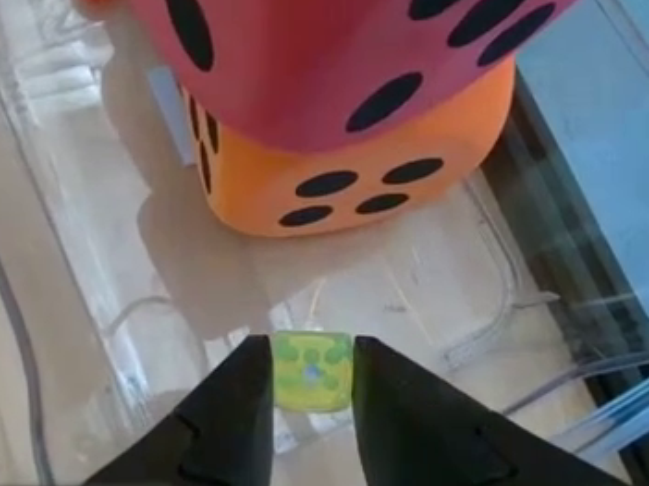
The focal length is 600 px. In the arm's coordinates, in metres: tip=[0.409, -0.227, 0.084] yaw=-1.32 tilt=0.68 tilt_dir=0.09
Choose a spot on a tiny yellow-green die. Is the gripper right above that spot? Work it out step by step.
Tiny yellow-green die: at (309, 372)
Going straight down, the gripper lands at: (320, 363)
Error right in the picture ~ -0.001 m
Error up in the picture ~ -0.002 m
Picture right, in the arm's axes = (cos(yaw), sin(yaw)) = (cos(-1.32), sin(-1.32)) = (0.248, -0.969)
Picture up, in the arm's axes = (-sin(yaw), cos(yaw)) = (0.969, 0.248)
Move = error right * picture right + error up * picture up = -0.001 * (0.248, -0.969) + (-0.002) * (0.969, 0.248) = (-0.002, 0.000) m
New position = tip + move = (0.409, -0.227) + (-0.002, 0.000) = (0.407, -0.227) m
Distance to move = sqrt((-0.002)**2 + 0.000**2) = 0.002 m
Lined up (within 0.02 m)? 0.002 < 0.02, so yes
